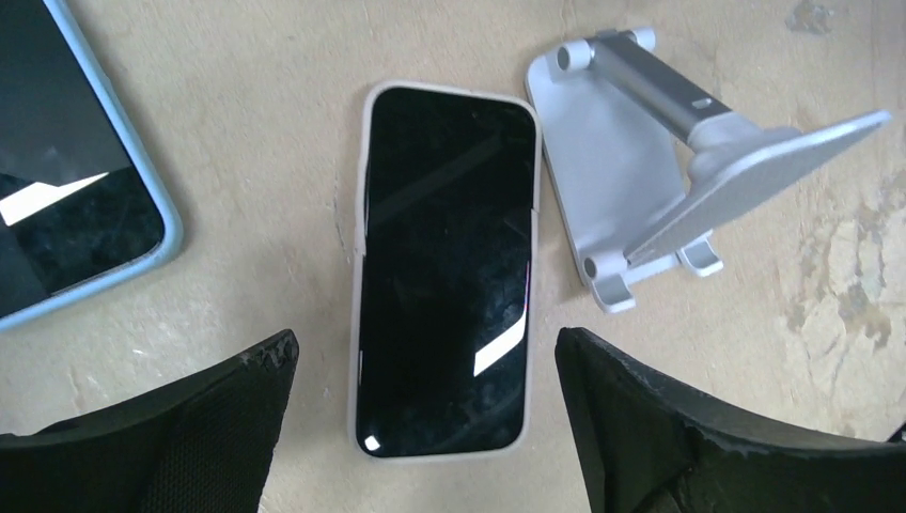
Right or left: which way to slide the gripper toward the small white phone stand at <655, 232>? right
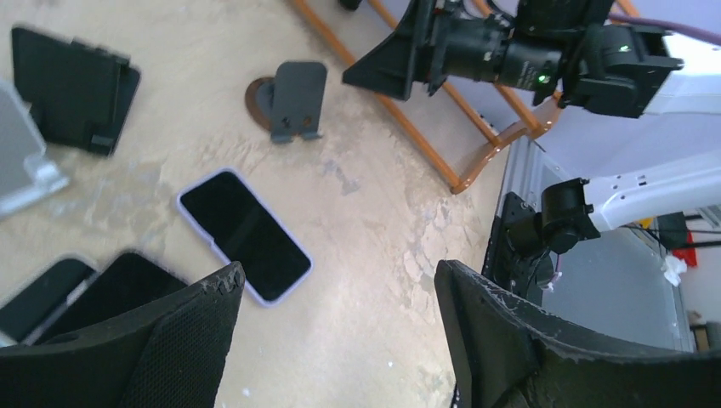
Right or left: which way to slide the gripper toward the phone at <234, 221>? left
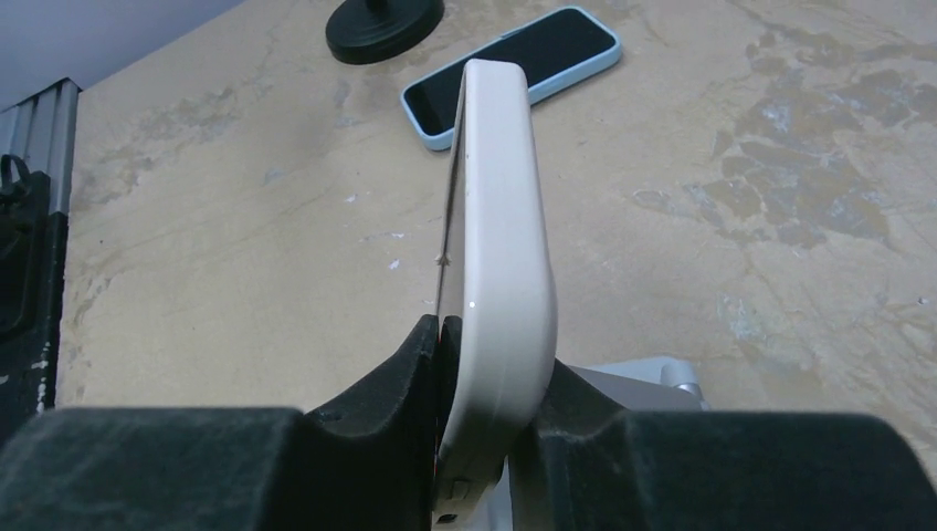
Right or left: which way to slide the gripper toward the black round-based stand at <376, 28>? left
